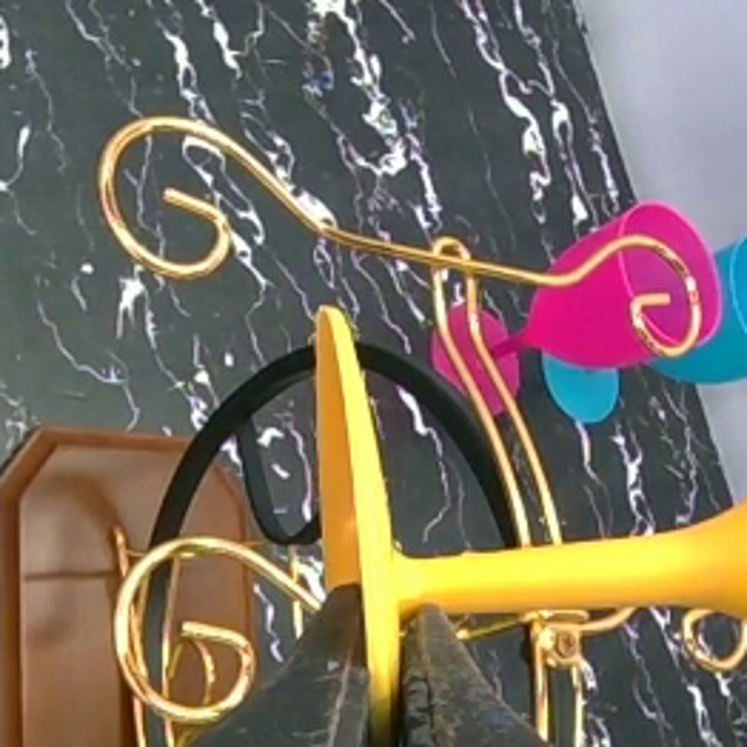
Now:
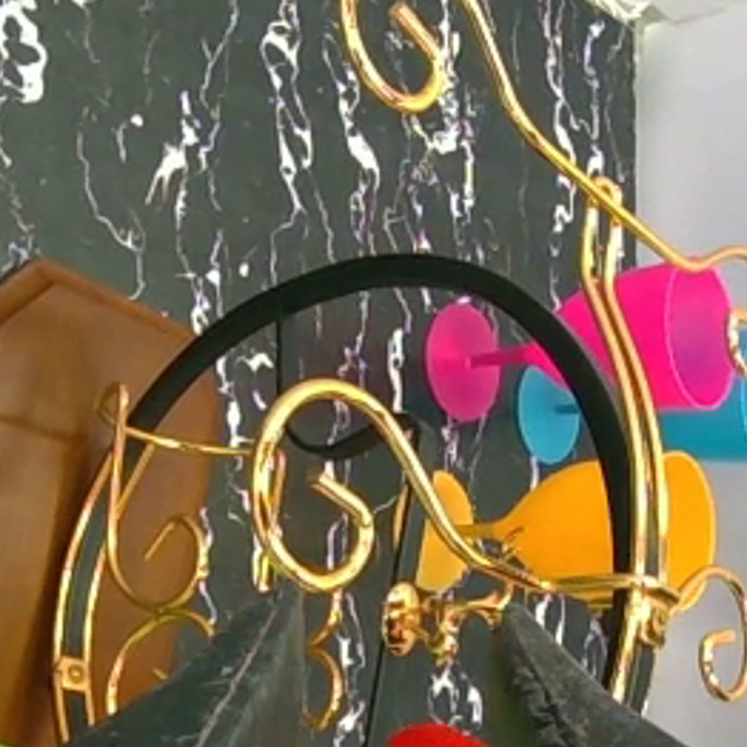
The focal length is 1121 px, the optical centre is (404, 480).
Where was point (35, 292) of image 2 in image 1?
[42, 457]
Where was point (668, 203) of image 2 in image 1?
[647, 122]
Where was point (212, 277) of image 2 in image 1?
[201, 379]
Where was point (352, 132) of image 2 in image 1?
[296, 193]
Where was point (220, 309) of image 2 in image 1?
[215, 405]
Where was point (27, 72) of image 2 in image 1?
out of view
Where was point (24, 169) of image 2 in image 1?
out of view
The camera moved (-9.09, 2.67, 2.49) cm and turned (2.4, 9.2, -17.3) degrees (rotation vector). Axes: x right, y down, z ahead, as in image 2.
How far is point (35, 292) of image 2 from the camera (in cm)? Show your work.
Same point in image 1: (42, 457)
Lens distortion: small
With the camera's turn undone = (42, 457) rotated by (-2.4, -9.2, 17.3) degrees = (-147, 362)
Shift in x = -147 − 35 = -182 px
Pixels from centre = -147 − 404 = -551 px
Depth = (focal length × move right − pixels from centre × move ahead) ÷ shift = (1121 × (-9.09) − (-551) × 2.49) ÷ (-182) = (-10189.89 − (-1371.99)) ÷ (-182) = -8817.9 ÷ (-182) = 48.4 cm
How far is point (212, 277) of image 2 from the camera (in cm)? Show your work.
Same point in image 1: (201, 379)
Lens distortion: small
With the camera's turn undone = (201, 379) rotated by (-2.4, -9.2, 17.3) degrees = (46, 337)
Shift in x = 46 − 212 = -166 px
Pixels from centre = 46 − 404 = -358 px
Depth = (focal length × move right − pixels from centre × move ahead) ÷ shift = (1121 × (-9.09) − (-358) × 2.49) ÷ (-166) = (-10189.89 − (-891.42)) ÷ (-166) = -9298.47 ÷ (-166) = 56.0 cm
